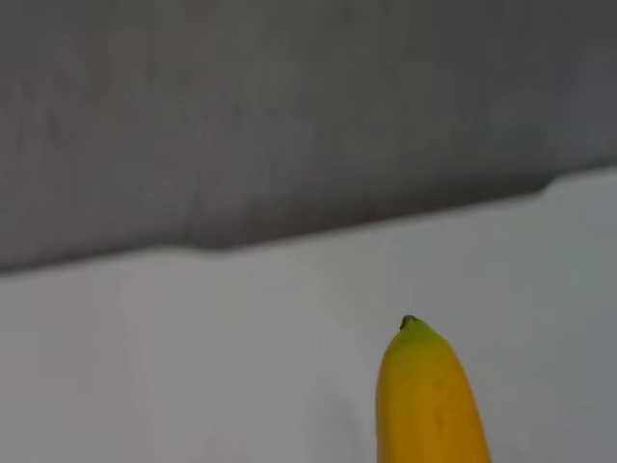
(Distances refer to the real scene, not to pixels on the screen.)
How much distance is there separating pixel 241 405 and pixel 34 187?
0.217 m

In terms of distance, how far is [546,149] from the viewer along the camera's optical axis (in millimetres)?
572

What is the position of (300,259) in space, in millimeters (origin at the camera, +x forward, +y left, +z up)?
(447, 1, -20)

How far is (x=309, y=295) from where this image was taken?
42.1 centimetres

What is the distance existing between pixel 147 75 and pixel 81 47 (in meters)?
0.046

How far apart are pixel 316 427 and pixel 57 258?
23.8 cm

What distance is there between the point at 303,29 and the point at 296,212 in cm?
15.3

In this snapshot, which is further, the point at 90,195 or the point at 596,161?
the point at 596,161

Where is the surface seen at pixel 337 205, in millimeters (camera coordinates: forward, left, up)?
(522, -32, 25)

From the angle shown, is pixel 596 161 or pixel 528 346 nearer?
pixel 528 346

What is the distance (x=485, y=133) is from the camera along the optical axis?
541 mm

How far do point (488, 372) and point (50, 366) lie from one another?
280mm

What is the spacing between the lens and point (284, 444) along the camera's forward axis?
345 millimetres

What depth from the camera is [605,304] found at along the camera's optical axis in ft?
1.441

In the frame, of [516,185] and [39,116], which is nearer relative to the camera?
[39,116]

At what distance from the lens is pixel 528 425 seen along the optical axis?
14.35 inches

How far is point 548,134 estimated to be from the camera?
56.4 centimetres

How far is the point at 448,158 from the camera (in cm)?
54.0

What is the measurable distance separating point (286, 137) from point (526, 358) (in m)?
0.242

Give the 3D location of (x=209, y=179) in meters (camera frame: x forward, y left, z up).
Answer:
(0.467, 0.074, 0.043)

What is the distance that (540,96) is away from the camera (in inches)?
21.17
